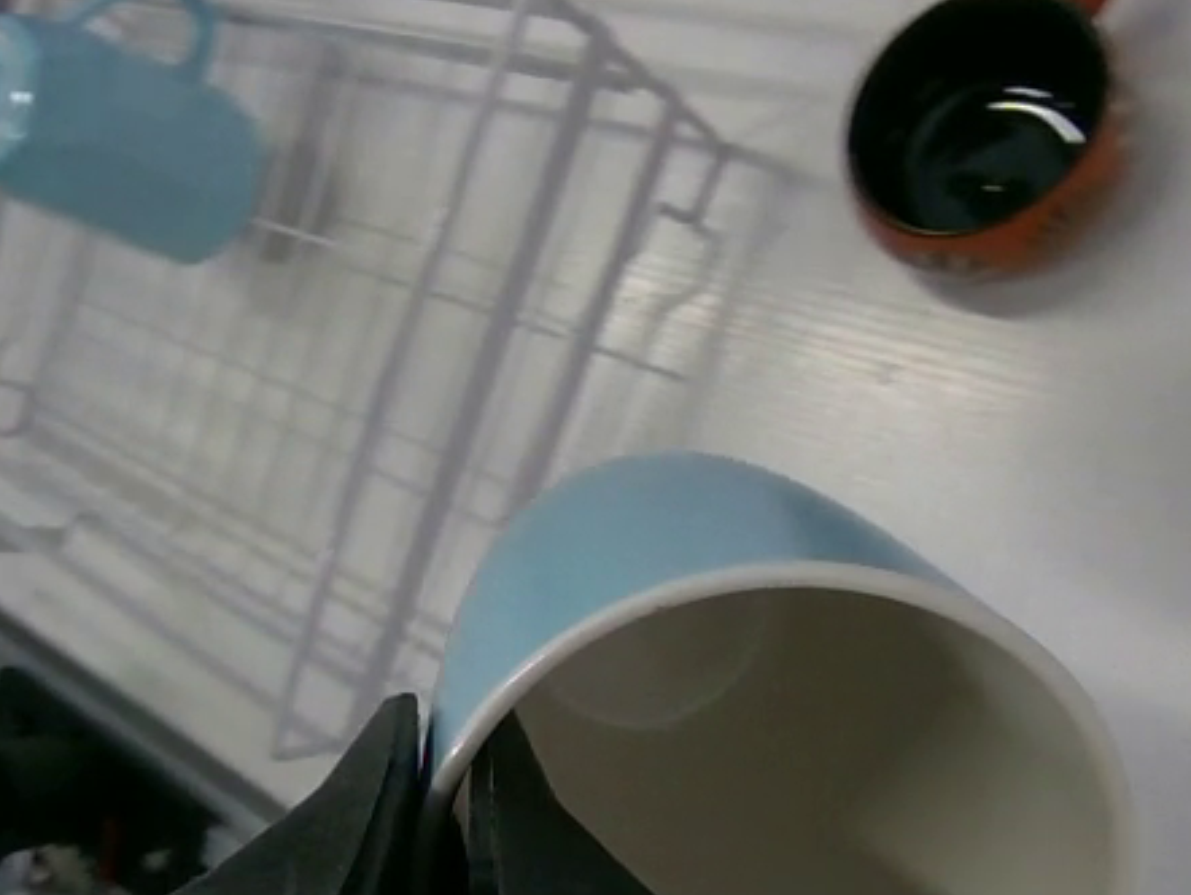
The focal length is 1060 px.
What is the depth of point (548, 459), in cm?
45.2
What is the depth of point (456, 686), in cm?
12.9
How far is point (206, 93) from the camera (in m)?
0.470
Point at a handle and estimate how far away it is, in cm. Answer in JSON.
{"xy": [98, 4], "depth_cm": 43.7}
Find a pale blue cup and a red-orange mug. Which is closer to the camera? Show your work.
Pale blue cup: at (92, 130), depth ≈ 42.0 cm
Red-orange mug: at (990, 111), depth ≈ 33.9 cm
Compare the depths: 33.9 < 42.0
Closer: red-orange mug
